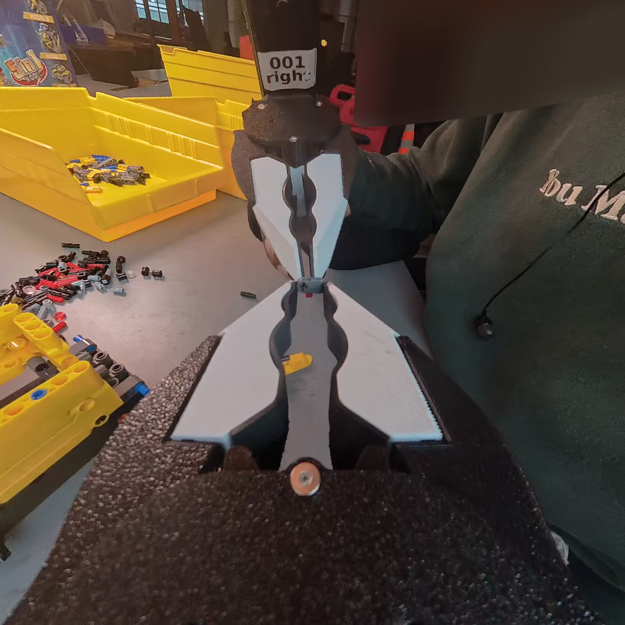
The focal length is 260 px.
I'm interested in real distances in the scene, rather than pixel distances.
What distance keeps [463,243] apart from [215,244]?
0.934 feet

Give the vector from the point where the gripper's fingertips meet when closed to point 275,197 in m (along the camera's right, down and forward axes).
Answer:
(-0.025, -0.061, 0.021)

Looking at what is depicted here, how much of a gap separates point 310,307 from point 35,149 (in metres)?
0.297

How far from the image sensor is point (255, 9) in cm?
14.8

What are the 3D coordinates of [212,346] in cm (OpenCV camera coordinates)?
(-3.5, 1.2, 9.1)

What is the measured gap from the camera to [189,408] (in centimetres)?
7.0

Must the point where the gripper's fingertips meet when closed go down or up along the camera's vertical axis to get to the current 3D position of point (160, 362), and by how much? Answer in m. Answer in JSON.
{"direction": "down", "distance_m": 0.054}

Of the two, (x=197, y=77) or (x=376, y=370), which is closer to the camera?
(x=376, y=370)

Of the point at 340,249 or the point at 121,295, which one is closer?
the point at 121,295

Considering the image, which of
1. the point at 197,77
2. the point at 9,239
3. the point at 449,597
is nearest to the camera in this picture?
the point at 449,597

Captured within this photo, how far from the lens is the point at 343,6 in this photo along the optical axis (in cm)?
383.3

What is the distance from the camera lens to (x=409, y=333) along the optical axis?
27.3 cm

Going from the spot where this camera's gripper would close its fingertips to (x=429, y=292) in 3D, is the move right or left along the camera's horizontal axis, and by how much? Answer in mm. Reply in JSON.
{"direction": "right", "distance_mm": 122}

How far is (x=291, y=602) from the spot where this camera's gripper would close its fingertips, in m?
0.128

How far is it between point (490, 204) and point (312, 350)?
198 millimetres

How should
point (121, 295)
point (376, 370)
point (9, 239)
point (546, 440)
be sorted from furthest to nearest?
point (9, 239)
point (121, 295)
point (546, 440)
point (376, 370)

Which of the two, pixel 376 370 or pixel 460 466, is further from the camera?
pixel 376 370

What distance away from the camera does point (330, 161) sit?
185mm

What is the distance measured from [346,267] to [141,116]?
0.412 metres

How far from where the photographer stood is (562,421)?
0.157 meters

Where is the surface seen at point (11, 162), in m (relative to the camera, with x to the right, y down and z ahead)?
(-0.327, -0.163, 0.285)

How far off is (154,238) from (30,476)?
28.3cm

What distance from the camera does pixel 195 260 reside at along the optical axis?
1.025ft

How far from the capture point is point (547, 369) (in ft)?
0.550

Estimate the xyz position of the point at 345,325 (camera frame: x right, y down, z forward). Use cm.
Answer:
(1.3, 0.5, 10.2)

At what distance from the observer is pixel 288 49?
0.562 feet

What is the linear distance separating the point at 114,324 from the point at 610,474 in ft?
1.155
